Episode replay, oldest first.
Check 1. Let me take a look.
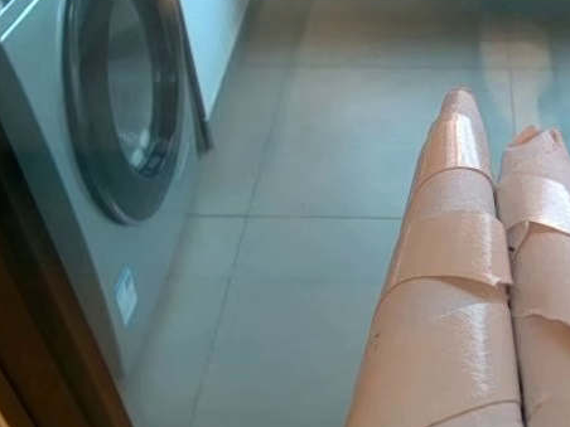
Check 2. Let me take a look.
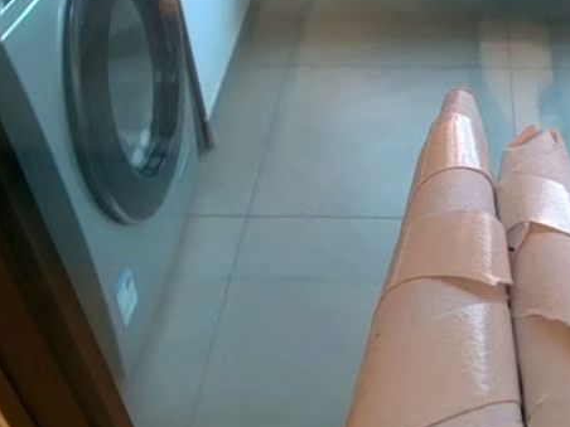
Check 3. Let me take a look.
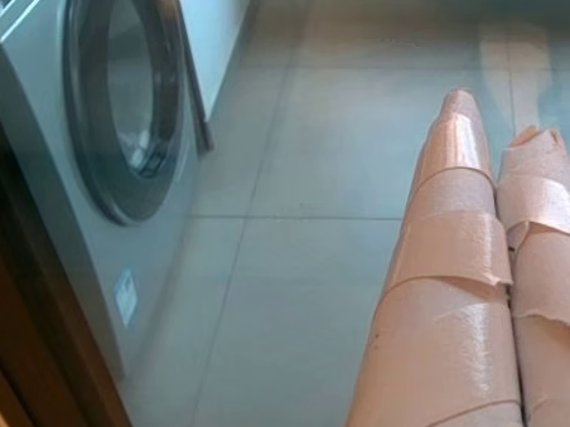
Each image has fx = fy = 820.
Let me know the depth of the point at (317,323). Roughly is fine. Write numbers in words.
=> One thousand nine millimetres
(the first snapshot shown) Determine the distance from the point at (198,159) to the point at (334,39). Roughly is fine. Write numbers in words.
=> One hundred ninety-eight millimetres
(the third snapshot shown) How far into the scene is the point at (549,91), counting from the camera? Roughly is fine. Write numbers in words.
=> Seven hundred forty-two millimetres
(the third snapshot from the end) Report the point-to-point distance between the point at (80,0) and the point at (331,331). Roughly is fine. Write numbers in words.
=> Four hundred ninety-five millimetres
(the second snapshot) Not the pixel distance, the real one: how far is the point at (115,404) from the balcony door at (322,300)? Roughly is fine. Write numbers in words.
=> Three hundred fifty-two millimetres
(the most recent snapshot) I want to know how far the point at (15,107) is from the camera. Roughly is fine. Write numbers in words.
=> Eight hundred nine millimetres
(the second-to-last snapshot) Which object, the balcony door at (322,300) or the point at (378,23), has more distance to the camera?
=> The balcony door at (322,300)
